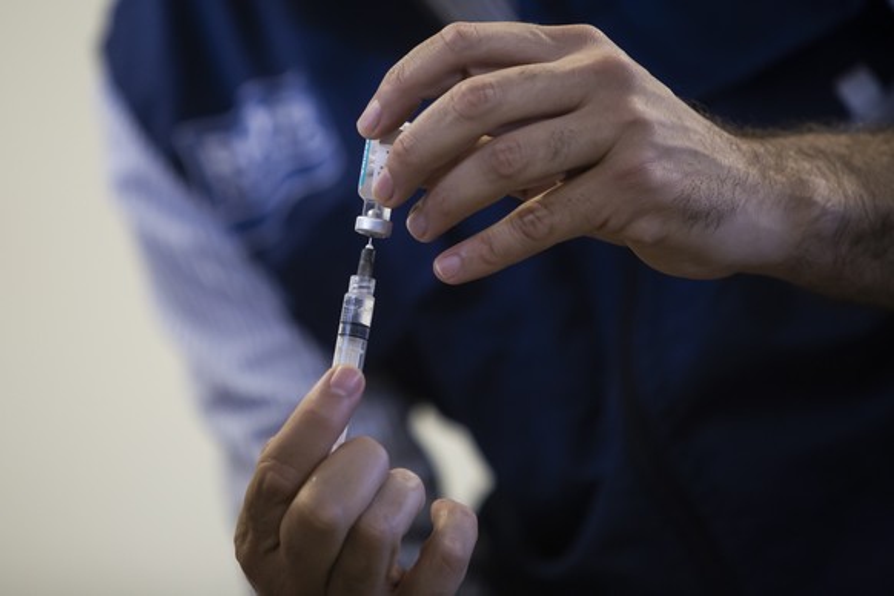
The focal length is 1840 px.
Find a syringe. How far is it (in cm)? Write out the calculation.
Pixel: (357, 312)
Edges: (346, 363), (370, 238)
Size in the image = sqrt((370 - 346)**2 + (363 - 238)**2) = 127 px
Actual size ~ 4.5 cm
Depth = focal length * actual size / size in the image = 1840 * 4.5 / 127 = 65.2 cm
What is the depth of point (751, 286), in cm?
81.1
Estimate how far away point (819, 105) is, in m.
0.809
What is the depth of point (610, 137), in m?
0.608
